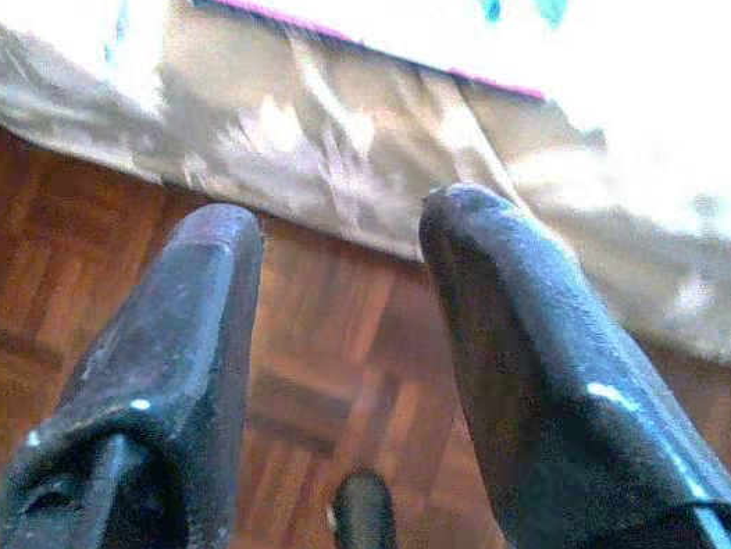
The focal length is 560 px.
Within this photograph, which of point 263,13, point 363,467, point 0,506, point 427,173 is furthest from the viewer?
point 363,467

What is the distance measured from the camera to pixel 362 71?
32.1 cm

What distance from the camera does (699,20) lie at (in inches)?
11.46

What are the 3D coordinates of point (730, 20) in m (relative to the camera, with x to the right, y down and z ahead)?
(0.190, -0.133, 0.292)

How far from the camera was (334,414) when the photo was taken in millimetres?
731

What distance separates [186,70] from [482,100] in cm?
20.0

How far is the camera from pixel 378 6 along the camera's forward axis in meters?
0.291

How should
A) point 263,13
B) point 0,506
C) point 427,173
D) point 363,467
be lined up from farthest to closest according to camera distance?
point 363,467, point 427,173, point 263,13, point 0,506

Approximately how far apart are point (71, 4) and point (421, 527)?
68.2 centimetres

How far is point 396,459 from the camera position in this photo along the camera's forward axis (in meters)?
0.727

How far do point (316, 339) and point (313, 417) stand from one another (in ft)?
0.335

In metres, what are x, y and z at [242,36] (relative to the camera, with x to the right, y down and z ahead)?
(-0.075, -0.144, 0.327)

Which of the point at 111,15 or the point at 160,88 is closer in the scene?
the point at 111,15

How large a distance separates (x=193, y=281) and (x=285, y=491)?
72.7 cm

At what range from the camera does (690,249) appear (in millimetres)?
359

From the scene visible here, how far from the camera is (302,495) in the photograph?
73.0 cm

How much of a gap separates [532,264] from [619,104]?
0.918ft

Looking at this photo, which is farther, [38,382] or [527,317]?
[38,382]

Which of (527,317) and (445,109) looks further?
(445,109)

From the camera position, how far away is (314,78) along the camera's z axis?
33.8 centimetres

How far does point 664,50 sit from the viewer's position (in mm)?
293

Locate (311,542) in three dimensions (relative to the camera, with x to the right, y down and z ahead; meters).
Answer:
(-0.071, 0.350, 0.728)
